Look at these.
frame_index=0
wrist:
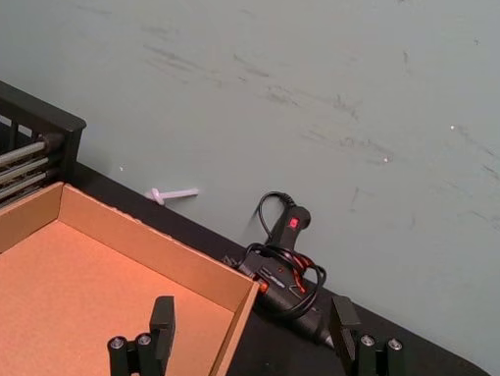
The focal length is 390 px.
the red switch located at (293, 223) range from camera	37.9 cm.
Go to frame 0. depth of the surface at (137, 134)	43.9 cm.
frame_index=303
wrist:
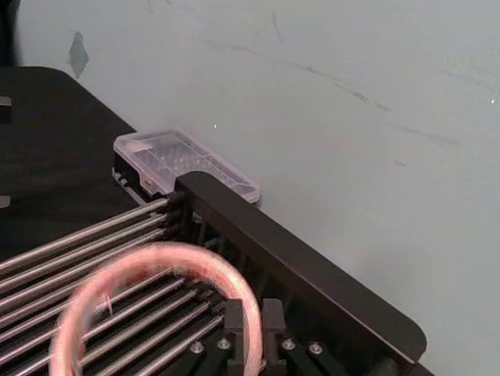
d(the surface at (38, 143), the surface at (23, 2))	45.1 cm.
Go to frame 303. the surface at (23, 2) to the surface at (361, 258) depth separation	39.8 cm.
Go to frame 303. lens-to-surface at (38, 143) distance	48.2 cm.
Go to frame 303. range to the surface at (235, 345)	15.5 cm.
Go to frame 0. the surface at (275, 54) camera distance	36.7 cm.
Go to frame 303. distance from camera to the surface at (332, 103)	33.2 cm.
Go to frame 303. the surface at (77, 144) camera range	49.9 cm.
